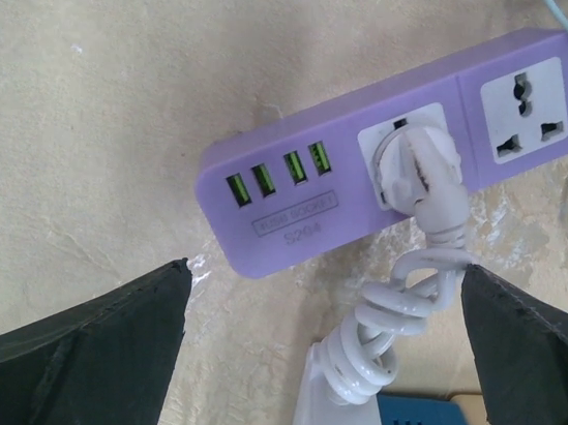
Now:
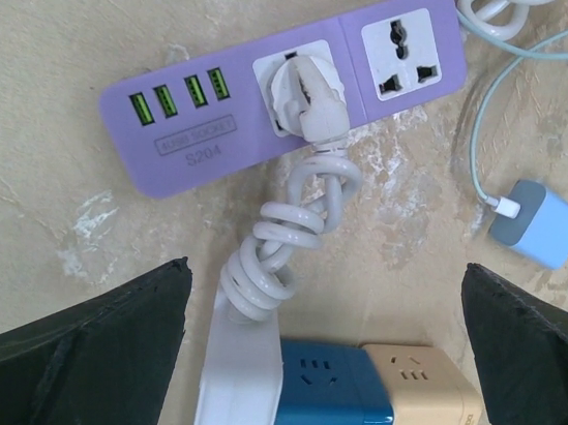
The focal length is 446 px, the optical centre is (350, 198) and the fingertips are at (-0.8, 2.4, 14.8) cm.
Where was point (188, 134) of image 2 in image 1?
[287, 213]
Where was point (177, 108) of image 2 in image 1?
[275, 185]
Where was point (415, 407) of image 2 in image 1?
out of view
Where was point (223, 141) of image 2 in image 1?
[324, 217]
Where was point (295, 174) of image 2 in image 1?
[405, 261]
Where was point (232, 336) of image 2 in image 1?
[331, 416]
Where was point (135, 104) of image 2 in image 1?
[231, 186]
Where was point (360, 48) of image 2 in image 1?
[478, 108]
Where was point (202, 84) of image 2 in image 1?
[302, 159]
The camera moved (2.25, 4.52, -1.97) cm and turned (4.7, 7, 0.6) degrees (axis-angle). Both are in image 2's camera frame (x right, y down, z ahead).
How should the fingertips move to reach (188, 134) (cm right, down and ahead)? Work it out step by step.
Same point in image 1: (287, 213)
Lens distortion: small
With the camera's turn undone = (287, 213) rotated by (-4.7, -7, -0.6) degrees = (230, 252)
Parallax in y = 252 − 134 = 118 px
Pixels from centre = 252 − 198 = 54 px
Depth = (focal length × move down − pixels from centre × move ahead) / parallax = (446 × 4.52 − 54 × (-1.97)) / 118 = (2015.92 − (-106.38)) / 118 = 2122.3 / 118 = 18.0 cm
Right of the camera = (x − centre x) × depth / focal length = (188 − 350) × 18.0 / 446 = -6.5 cm
Down from the camera = (y − centre y) × depth / focal length = (134 − 198) × 18.0 / 446 = -2.6 cm
From the fingertips = (right, down, depth) − fingertips = (-6.5, -2.6, 18.0) − (-0.8, 2.4, 14.8) = (-5.7, -5.0, 3.2) cm
Between the fingers? no
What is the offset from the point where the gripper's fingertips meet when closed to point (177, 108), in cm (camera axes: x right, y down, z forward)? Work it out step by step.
Same point in image 1: (275, 185)
Lens distortion: small
With the camera's turn undone = (275, 185) rotated by (-4.7, -7, -0.6) degrees = (217, 223)
Parallax in y = 223 − 108 = 115 px
Pixels from centre = 223 − 198 = 25 px
Depth = (focal length × move down − pixels from centre × move ahead) / parallax = (446 × 4.52 − 25 × (-1.97)) / 115 = (2015.92 − (-49.25)) / 115 = 2065.17 / 115 = 18.0 cm
Right of the camera = (x − centre x) × depth / focal length = (177 − 350) × 18.0 / 446 = -7.0 cm
Down from the camera = (y − centre y) × depth / focal length = (108 − 198) × 18.0 / 446 = -3.6 cm
From the fingertips = (right, down, depth) − fingertips = (-7.0, -3.6, 18.0) − (-0.8, 2.4, 14.8) = (-6.2, -6.0, 3.2) cm
Between the fingers? no
